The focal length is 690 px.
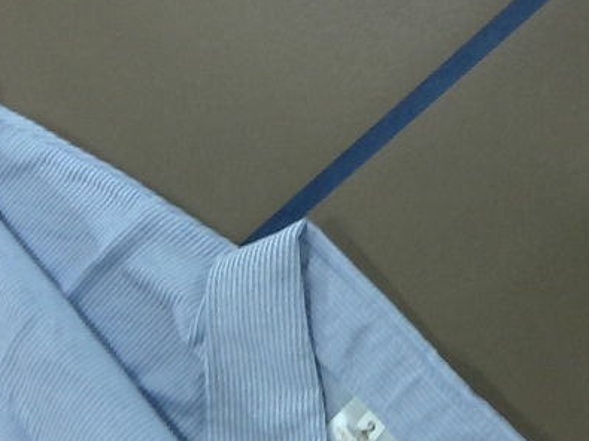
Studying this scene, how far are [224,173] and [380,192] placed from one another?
0.073 meters

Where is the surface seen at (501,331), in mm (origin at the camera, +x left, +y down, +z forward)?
(-82, 44, 267)

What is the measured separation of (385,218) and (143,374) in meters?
0.130

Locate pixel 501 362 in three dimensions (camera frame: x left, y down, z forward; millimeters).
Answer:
(-82, 56, 266)

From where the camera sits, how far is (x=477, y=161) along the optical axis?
27.6 centimetres

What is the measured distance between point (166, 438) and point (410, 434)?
0.353ft

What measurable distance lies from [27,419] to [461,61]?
0.258 meters

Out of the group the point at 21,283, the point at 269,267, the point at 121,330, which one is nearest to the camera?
the point at 269,267

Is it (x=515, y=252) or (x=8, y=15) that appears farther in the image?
(x=8, y=15)

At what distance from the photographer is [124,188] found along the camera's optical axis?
1.085 feet

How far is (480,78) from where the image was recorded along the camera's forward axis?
279mm

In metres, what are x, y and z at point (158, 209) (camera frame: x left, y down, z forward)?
(0.061, -0.005, 0.321)

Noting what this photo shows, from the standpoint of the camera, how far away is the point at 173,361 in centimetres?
31.2

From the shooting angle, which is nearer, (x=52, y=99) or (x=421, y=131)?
(x=421, y=131)

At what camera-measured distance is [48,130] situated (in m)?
0.351

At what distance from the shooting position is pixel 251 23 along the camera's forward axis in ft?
1.040

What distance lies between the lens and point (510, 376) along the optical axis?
26.5cm

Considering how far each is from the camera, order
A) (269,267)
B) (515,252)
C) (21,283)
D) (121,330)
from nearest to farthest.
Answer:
(515,252) → (269,267) → (121,330) → (21,283)

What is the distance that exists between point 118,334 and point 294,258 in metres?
0.095

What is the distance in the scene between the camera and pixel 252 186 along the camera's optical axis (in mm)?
310

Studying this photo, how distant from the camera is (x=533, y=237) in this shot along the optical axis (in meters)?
0.266

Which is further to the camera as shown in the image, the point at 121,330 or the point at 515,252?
the point at 121,330

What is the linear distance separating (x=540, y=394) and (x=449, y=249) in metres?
0.067
